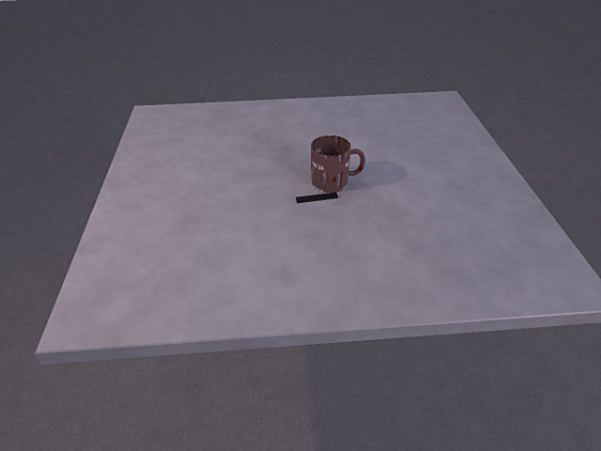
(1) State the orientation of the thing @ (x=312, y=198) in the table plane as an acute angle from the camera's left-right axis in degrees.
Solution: 11
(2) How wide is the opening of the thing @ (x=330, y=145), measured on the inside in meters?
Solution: 0.08
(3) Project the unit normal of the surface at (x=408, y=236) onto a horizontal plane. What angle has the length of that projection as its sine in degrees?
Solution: 0
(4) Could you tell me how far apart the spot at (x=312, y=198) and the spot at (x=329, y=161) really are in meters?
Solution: 0.08
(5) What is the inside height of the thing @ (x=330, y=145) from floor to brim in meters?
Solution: 0.08
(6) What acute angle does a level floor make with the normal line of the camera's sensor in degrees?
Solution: 40
